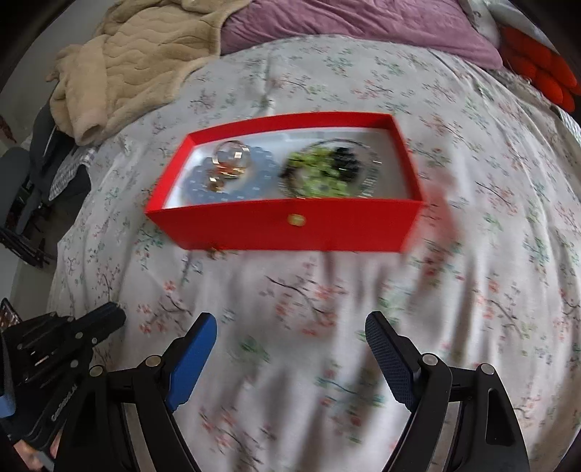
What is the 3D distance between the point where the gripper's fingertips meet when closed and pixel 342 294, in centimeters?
3.7

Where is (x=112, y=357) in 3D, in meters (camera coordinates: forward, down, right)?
(0.145, 0.097, -0.170)

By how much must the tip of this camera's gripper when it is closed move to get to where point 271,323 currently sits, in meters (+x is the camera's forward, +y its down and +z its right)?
(0.014, 0.008, -0.015)

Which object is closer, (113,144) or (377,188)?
(377,188)

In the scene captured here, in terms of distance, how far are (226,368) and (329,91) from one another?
33.0 cm

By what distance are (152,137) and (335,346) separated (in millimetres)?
450

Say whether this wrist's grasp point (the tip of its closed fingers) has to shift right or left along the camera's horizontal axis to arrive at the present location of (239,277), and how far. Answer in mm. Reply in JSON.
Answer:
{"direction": "left", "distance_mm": 39}

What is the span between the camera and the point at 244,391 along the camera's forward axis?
0.125 meters

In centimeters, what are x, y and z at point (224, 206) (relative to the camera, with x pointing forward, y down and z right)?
(12.0, -2.7, -3.8)

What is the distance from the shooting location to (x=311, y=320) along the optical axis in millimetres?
140

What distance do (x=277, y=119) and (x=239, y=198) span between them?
0.076 metres

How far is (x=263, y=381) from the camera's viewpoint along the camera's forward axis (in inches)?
5.00

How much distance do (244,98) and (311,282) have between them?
0.949 ft

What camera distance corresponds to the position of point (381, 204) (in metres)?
0.105

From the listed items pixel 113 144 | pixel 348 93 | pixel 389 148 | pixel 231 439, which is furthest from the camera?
pixel 113 144

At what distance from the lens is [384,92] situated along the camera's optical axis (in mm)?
227

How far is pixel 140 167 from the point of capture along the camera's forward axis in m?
0.264

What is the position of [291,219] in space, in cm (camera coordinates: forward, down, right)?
(11.6, -1.9, 0.0)

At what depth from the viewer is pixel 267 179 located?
0.471 feet

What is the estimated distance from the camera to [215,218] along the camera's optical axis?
13.2 centimetres

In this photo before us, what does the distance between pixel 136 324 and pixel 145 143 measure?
0.352 metres

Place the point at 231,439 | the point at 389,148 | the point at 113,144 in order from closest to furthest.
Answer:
the point at 231,439
the point at 389,148
the point at 113,144

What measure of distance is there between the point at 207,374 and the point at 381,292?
0.133 m

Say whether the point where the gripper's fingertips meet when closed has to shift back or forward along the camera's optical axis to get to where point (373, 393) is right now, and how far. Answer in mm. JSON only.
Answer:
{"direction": "back", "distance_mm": 19}

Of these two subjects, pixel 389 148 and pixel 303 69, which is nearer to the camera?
pixel 389 148

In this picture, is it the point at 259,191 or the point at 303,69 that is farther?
the point at 303,69

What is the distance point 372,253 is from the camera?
0.150 metres
